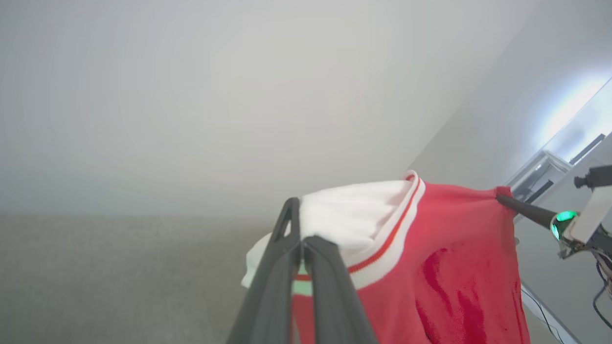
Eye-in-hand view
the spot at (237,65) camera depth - 362 mm
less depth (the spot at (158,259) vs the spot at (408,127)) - The spot at (158,259)
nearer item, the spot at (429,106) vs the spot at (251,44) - The spot at (251,44)
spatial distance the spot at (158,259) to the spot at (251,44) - 308 mm
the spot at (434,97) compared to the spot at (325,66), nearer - The spot at (325,66)
